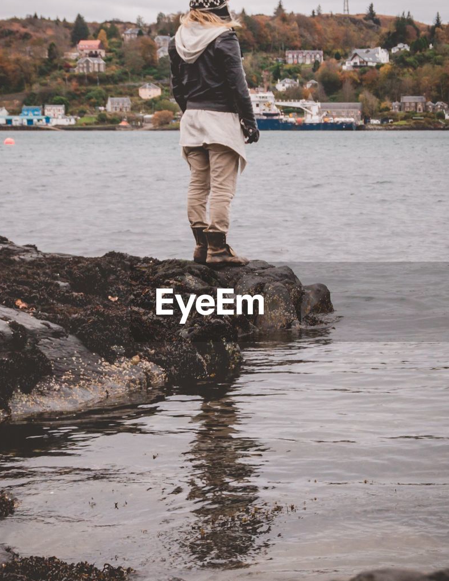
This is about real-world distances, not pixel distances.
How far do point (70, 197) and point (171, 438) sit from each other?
26.4 m

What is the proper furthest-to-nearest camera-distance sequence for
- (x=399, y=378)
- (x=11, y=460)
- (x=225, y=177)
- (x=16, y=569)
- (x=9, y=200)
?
(x=9, y=200) → (x=225, y=177) → (x=399, y=378) → (x=11, y=460) → (x=16, y=569)

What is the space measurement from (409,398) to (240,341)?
2671 mm

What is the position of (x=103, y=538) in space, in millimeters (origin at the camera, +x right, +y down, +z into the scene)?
(-563, 1157, 4218)

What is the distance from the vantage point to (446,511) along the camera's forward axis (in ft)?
14.6

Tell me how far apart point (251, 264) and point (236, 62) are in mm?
2318

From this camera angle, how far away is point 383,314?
35.5 ft

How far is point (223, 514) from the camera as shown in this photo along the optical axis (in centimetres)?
448

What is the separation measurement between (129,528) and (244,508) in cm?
60

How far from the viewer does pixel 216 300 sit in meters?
8.94

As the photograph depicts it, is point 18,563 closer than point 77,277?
Yes

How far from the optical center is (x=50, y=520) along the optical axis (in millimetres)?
4403

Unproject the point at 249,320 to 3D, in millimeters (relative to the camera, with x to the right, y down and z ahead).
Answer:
(261, 319, 9618)

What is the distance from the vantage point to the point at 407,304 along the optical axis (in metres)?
11.4

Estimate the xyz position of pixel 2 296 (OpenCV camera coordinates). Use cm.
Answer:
(-184, 5, 752)

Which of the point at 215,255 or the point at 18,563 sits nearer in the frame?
the point at 18,563

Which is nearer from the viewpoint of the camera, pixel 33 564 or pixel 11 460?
pixel 33 564

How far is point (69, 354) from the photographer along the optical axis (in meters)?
6.86

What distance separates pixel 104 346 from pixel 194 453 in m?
1.89

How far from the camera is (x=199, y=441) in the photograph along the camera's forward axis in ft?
19.0

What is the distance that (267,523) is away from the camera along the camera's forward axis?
14.4 ft

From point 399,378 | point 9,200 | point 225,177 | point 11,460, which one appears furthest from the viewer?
point 9,200

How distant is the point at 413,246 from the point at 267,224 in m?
5.30
